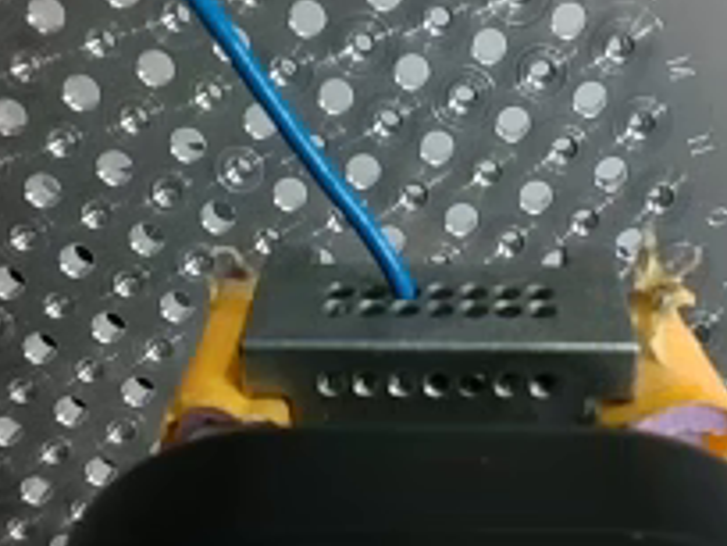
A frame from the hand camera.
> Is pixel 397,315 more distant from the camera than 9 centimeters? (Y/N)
Y
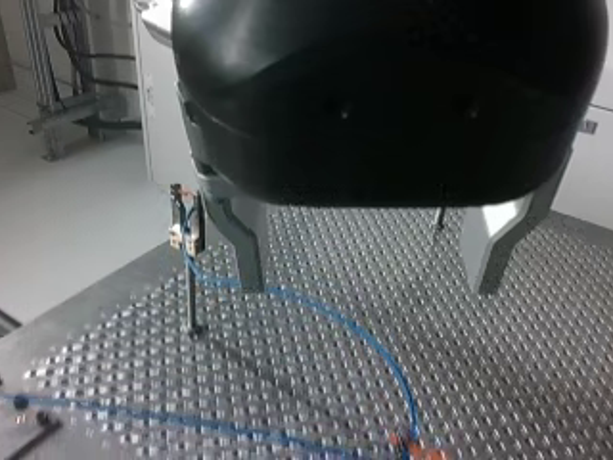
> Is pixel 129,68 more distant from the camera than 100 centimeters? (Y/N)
Y
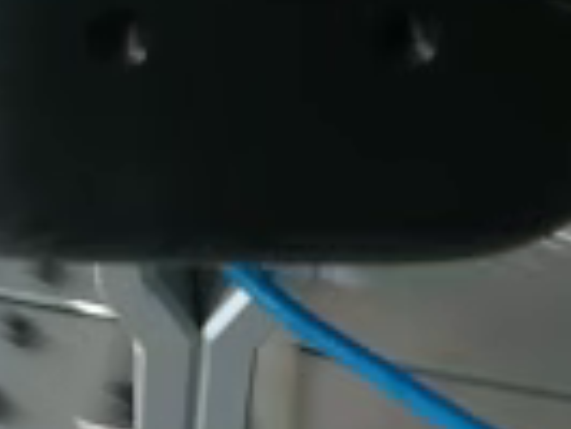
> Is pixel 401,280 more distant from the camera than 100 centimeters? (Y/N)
N
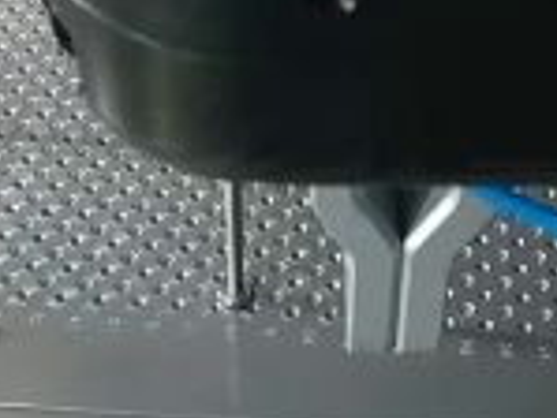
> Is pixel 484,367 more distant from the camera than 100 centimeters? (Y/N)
N
